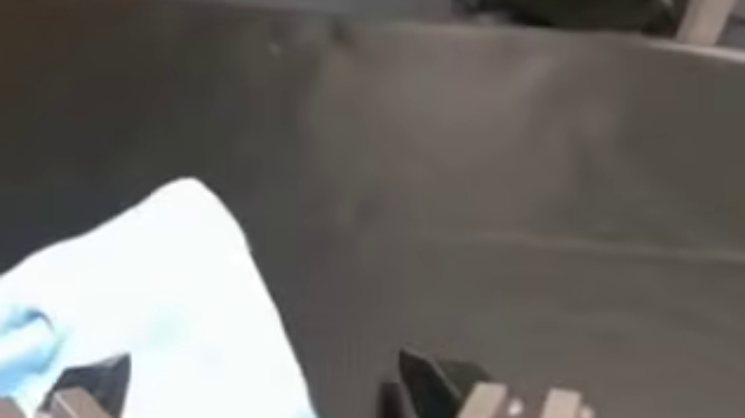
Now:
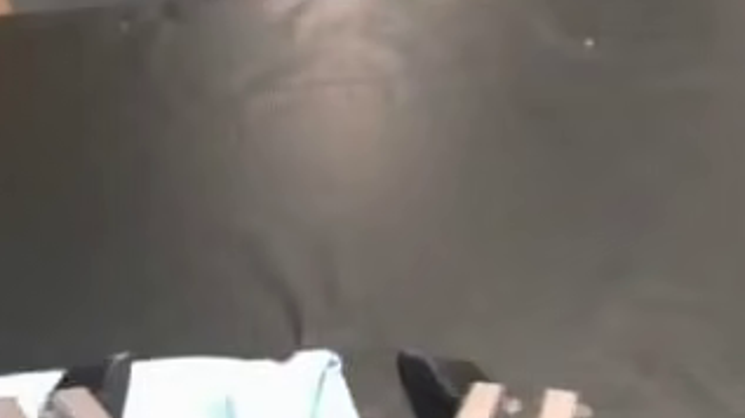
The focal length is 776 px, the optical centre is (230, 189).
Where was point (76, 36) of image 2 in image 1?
[207, 57]
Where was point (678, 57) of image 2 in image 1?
out of view
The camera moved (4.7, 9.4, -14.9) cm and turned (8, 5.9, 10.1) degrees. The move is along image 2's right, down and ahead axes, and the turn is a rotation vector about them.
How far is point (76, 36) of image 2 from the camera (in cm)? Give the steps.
Same point in image 1: (207, 57)
Lens distortion: small
With the camera's turn undone = (207, 57) rotated by (-8, -5.9, -10.1) degrees = (114, 178)
Disparity in y = 178 - 36 = 142 px
Pixels from centre = 178 - 189 = -11 px
Depth = (focal length · move down - pixels from centre · move ahead) / disparity = (776 · 9.4 - (-11) · (-14.9)) / 142 = (7294.4 - 163.9) / 142 = 7130.5 / 142 = 50.2 cm
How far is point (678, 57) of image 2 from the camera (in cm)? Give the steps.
Same point in image 1: out of view, so can't triangulate
Depth by eye ≈ 40.5 cm
